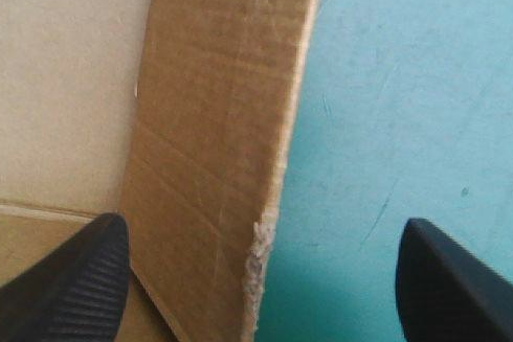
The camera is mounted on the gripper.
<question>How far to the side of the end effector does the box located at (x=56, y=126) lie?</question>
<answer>left by 8.6 cm</answer>
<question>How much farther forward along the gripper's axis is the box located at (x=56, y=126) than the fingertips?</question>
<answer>9.9 cm</answer>
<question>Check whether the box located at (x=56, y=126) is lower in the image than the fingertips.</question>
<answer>no</answer>
